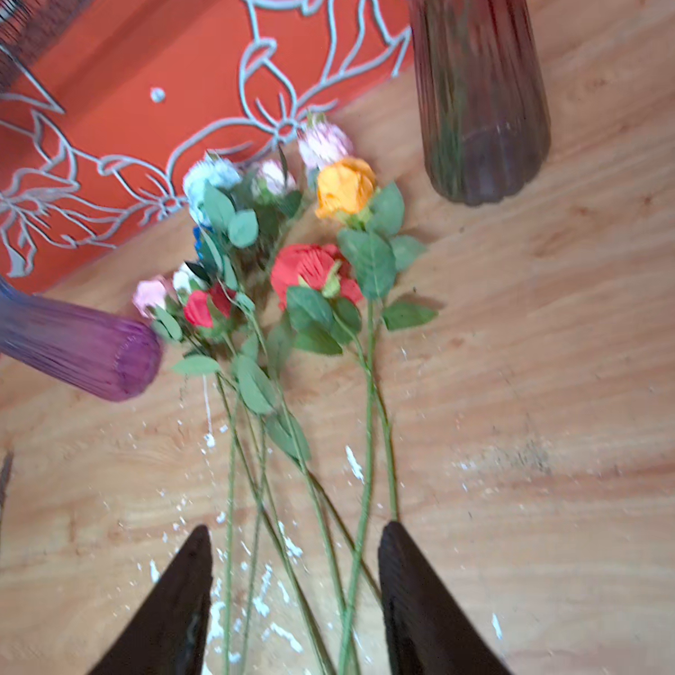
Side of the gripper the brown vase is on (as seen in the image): right
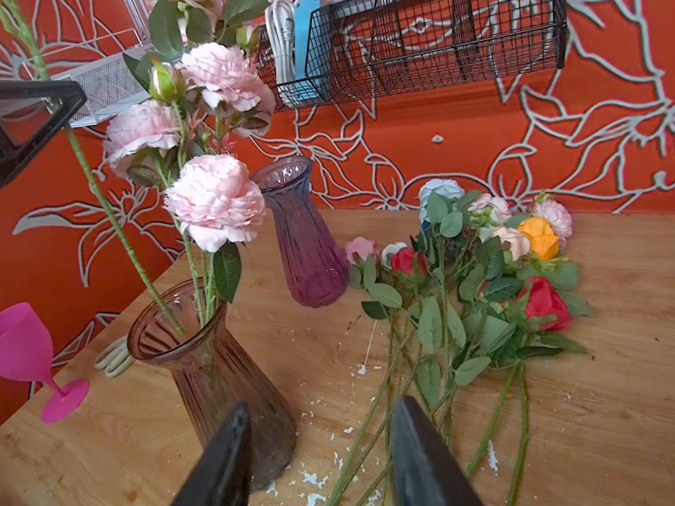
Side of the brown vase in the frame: left.
